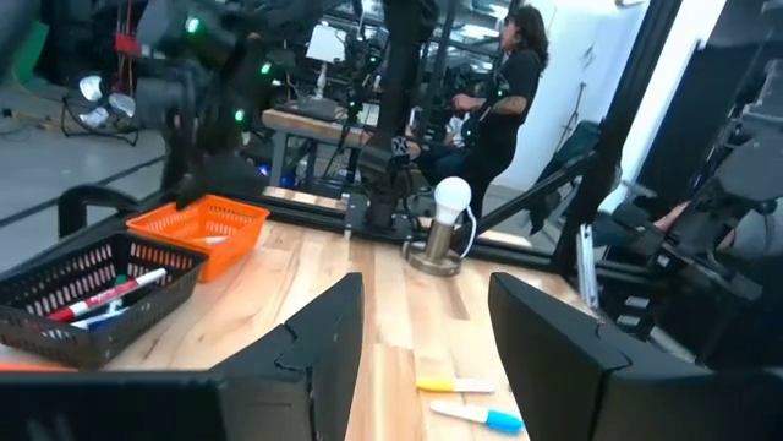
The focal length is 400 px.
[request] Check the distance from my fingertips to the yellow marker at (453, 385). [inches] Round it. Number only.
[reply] 13
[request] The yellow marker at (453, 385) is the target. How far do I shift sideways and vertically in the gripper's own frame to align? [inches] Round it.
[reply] right 2, down 9
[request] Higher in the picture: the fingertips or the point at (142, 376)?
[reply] the fingertips
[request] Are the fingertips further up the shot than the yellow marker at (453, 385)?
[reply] yes
